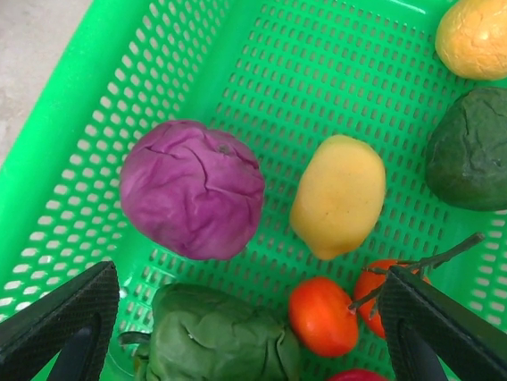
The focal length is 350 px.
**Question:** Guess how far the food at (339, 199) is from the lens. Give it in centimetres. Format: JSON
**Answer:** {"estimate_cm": 18.3}

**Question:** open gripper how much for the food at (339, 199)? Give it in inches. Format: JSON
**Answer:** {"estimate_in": 1.7}

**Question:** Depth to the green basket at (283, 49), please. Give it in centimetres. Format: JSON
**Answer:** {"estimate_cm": 25.1}

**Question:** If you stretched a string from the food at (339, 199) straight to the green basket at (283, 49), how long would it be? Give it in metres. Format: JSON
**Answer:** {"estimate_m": 0.123}

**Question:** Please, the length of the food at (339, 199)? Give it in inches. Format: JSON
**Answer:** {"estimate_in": 2.7}

